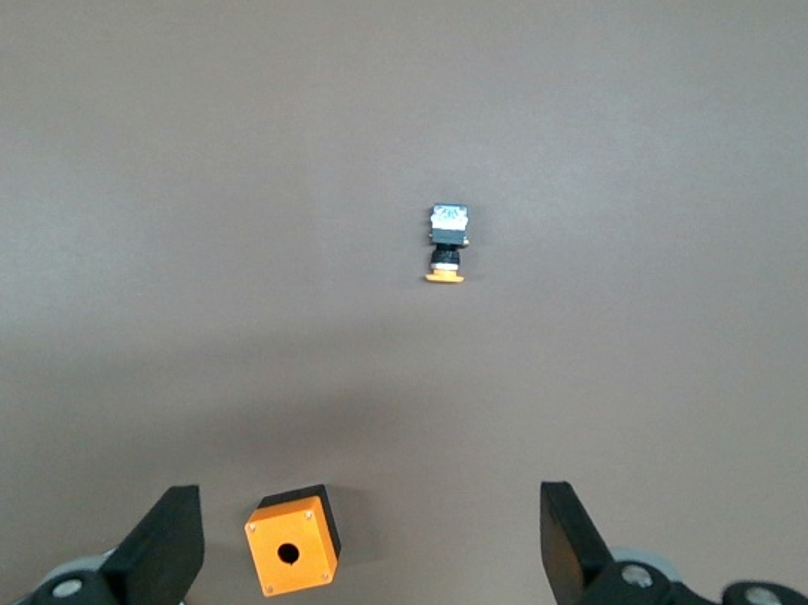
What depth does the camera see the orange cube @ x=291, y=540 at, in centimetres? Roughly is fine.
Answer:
approximately 57 centimetres
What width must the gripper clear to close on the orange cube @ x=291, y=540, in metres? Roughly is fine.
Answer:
approximately 0.08 metres
